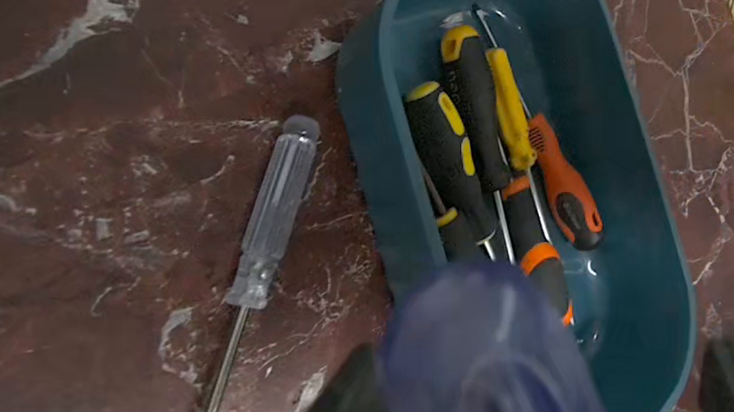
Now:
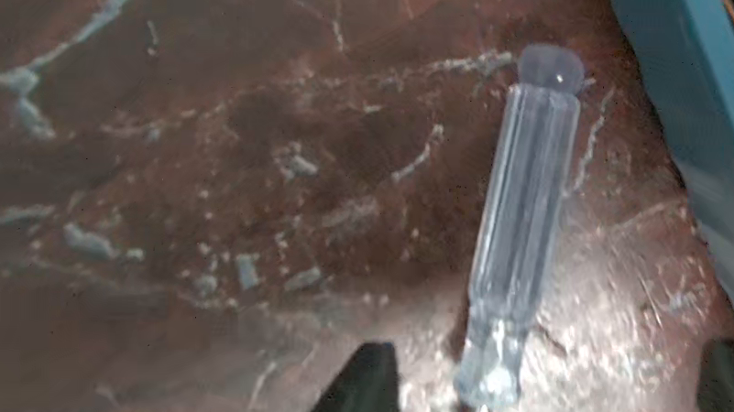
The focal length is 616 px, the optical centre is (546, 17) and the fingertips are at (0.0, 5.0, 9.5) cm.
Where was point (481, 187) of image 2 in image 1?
[254, 192]
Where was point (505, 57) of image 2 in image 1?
[274, 123]
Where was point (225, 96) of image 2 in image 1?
[107, 123]
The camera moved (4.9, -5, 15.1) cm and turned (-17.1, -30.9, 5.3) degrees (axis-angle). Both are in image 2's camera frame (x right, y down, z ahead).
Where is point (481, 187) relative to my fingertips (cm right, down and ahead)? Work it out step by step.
Match in image 1: (254, 192)
Lens distortion: small
Corrected for the turn = (254, 192) rotated by (17.1, 30.9, -5.3) degrees = (618, 1)
Parallax in y = 1 - 187 = -186 px
Pixels from centre = 1 - 17 = -16 px
Depth = (focal length · move down - pixels from centre · move ahead) / parallax = (616 · (-5) - (-16) · 15.1) / (-186) = (-3080 - (-241.6)) / (-186) = -2838.4 / (-186) = 15.3 cm
Right of the camera ≈ -1.6 cm
Down from the camera ≈ 4.0 cm
From the fingertips = (right, down, depth) - fingertips = (-1.6, 4.0, 15.3) - (0.0, 5.0, 9.5) = (-1.6, -1.0, 5.8) cm
Between the fingers? no
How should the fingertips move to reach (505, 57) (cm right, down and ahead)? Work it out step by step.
Match in image 1: (274, 123)
Lens distortion: small
Corrected for the turn = (274, 123) rotated by (17.1, 30.9, -5.3) degrees = (627, -60)
Parallax in x = 627 - 505 = 122 px
Pixels from centre = 627 - 546 = 81 px
Depth = (focal length · move right - pixels from centre · move ahead) / parallax = (616 · 4.9 - 81 · 15.1) / 122 = (3018.4 - 1223.1) / 122 = 1795.3 / 122 = 14.7 cm
Right of the camera = (x - centre x) · depth / focal length = (505 - 546) · 14.7 / 616 = -1.0 cm
Down from the camera = (y - centre y) · depth / focal length = (57 - 17) · 14.7 / 616 = 1.0 cm
From the fingertips = (right, down, depth) - fingertips = (-1.0, 1.0, 14.7) - (0.0, 5.0, 9.5) = (-1.0, -4.0, 5.2) cm
Between the fingers? no
